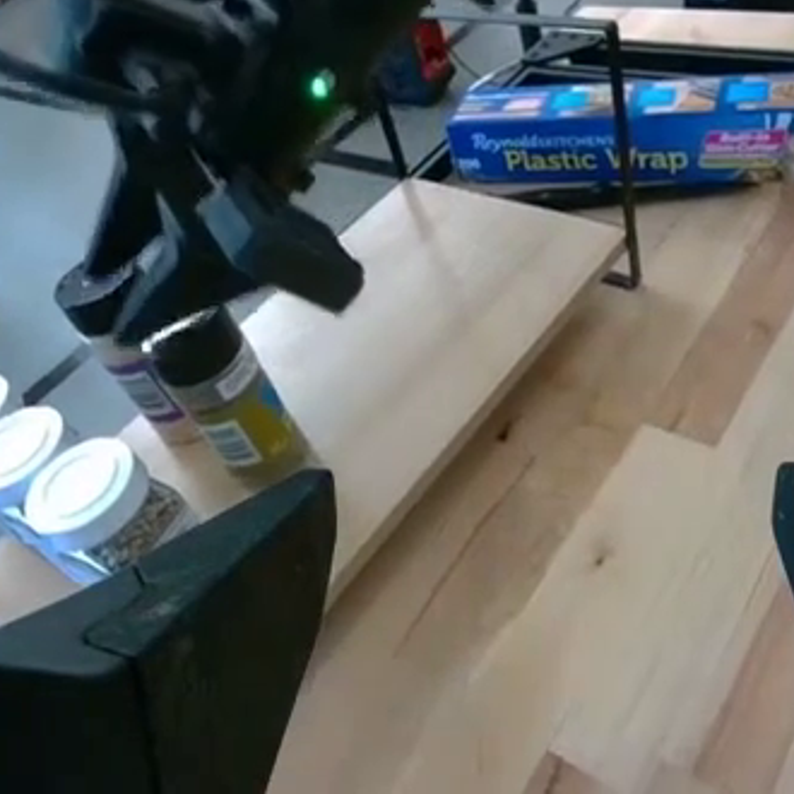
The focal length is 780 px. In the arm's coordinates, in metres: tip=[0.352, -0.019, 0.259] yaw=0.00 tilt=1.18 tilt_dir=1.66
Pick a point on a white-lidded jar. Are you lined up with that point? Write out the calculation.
White-lidded jar: pixel (102, 513)
Going straight down, the gripper lands: below the picture
Gap right in the picture ≈ -0.176 m
Gap up in the picture ≈ 0.106 m
Picture right, in the arm's axes = (cos(yaw), sin(yaw)) = (cos(0.00), sin(0.00)) = (1.000, 0.000)
Picture up, in the arm's axes = (-sin(yaw), cos(yaw)) = (0.000, 1.000)
Move = gap right * picture right + gap up * picture up = -0.176 * (1.000, 0.000) + 0.106 * (0.000, 1.000) = (-0.176, 0.106) m
Target = tip + move = (0.352, -0.019) + (-0.176, 0.106) = (0.176, 0.087) m
Distance to move = sqrt((-0.176)^2 + 0.106^2) = 0.205 m
Lined up (within 0.02 m)? 0.205 >= 0.02, so no
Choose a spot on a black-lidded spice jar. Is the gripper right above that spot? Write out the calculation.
Black-lidded spice jar: pixel (210, 371)
Going straight down, the gripper lands: below the picture
Gap right in the picture ≈ -0.161 m
Gap up in the picture ≈ 0.193 m
Picture right, in the arm's axes = (cos(yaw), sin(yaw)) = (cos(0.00), sin(0.00)) = (1.000, 0.000)
Picture up, in the arm's axes = (-sin(yaw), cos(yaw)) = (0.000, 1.000)
Move = gap right * picture right + gap up * picture up = -0.161 * (1.000, 0.000) + 0.193 * (0.000, 1.000) = (-0.161, 0.193) m
Target = tip + move = (0.352, -0.019) + (-0.161, 0.193) = (0.191, 0.174) m
Distance to move = sqrt((-0.161)^2 + 0.193^2) = 0.251 m
Lined up (within 0.02 m)? 0.251 >= 0.02, so no
